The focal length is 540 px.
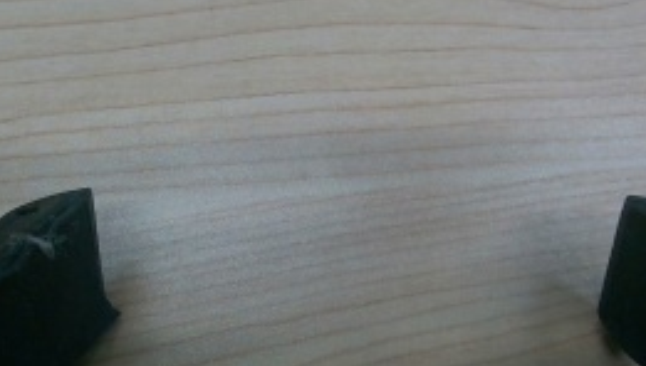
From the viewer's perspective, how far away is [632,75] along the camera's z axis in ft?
0.410

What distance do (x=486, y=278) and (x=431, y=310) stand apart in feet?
0.041

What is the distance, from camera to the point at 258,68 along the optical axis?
0.402 ft

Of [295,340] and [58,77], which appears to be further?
[58,77]

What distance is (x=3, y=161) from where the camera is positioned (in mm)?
109

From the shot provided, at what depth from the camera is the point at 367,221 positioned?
10.6 cm

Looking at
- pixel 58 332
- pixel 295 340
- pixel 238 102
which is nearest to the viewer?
pixel 58 332

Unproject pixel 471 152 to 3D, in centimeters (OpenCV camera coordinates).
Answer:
(3.1, -0.6, 11.4)

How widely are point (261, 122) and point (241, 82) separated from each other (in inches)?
0.45

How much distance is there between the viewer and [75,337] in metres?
0.075

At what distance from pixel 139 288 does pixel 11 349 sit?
0.037m

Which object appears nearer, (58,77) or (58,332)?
(58,332)

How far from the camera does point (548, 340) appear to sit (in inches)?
3.83

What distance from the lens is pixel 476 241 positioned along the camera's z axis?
0.105 m

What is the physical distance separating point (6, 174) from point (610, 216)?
0.123 m

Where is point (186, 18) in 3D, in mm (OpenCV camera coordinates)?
(-33, -39, 128)

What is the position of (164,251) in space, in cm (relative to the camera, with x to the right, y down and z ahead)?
(-3.1, 1.3, 10.2)

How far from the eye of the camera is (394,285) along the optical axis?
10.1cm

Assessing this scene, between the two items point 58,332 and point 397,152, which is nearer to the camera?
point 58,332

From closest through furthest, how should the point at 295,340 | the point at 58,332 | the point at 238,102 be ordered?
the point at 58,332 → the point at 295,340 → the point at 238,102

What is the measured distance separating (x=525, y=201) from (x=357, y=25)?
0.056 m

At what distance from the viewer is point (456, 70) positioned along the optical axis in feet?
0.407
